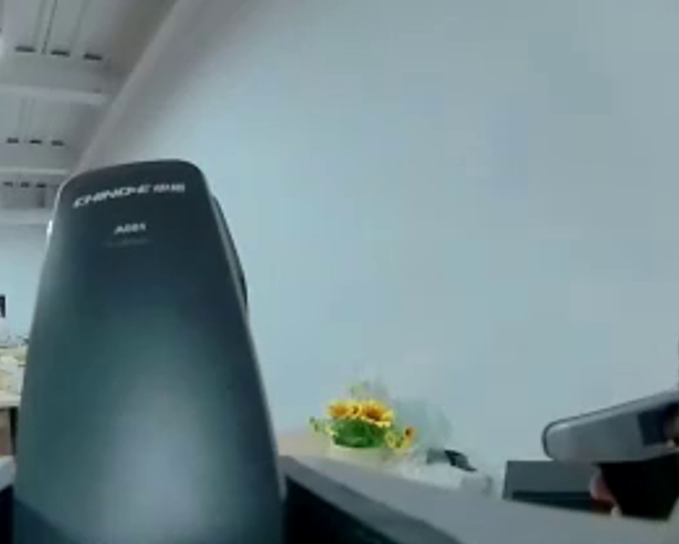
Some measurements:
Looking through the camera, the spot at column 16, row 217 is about 10.3 ft away.
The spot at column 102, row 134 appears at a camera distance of 8.5 ft.
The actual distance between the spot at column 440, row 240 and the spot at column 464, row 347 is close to 0.8 ft.
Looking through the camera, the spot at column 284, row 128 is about 4.4 ft away.
